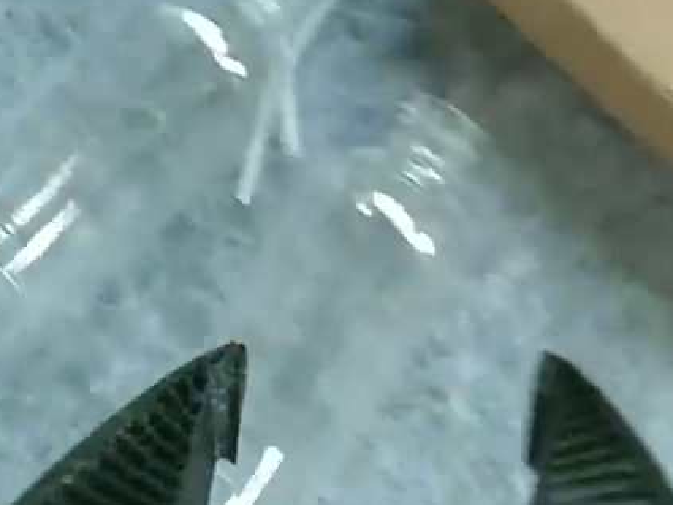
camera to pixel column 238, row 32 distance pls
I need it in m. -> about 0.177 m
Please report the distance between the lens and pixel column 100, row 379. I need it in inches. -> about 7.4 in
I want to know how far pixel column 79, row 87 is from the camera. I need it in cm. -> about 17.9 cm
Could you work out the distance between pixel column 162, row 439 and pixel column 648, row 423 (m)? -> about 0.137 m
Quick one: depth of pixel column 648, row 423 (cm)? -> about 18.7 cm
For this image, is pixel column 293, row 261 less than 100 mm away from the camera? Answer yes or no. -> no
